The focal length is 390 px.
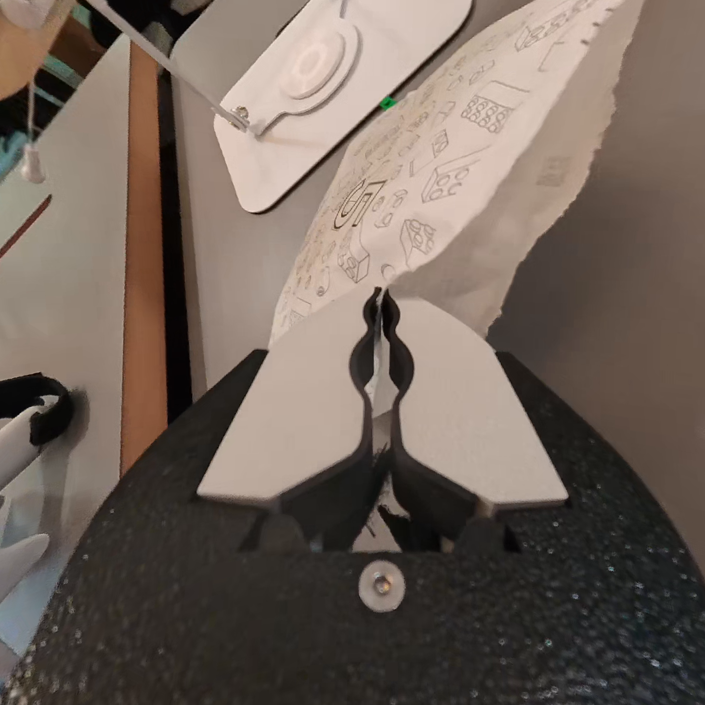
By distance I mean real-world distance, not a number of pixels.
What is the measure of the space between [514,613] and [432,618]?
0.033 feet

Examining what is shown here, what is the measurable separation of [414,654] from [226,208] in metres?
0.36

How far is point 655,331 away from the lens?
151 millimetres

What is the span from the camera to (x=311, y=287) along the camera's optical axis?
15.6cm

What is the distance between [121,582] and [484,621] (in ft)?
0.16

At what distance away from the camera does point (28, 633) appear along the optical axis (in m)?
0.27

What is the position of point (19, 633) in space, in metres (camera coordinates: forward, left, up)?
(0.279, 0.208, -0.174)

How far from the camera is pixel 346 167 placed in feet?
0.60

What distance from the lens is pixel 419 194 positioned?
12.7cm

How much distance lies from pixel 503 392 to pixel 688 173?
157mm

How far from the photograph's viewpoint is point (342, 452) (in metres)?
0.07

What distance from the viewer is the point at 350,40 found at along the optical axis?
0.28m

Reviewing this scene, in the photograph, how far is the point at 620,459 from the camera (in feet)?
0.23

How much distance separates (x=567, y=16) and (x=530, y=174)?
0.05 m

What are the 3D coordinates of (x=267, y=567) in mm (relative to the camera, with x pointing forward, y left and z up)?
(55, 11, -28)

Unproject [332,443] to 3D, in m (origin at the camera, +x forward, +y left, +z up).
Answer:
(0.075, 0.003, -0.016)

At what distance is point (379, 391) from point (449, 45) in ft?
0.80

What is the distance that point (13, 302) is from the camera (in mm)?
444
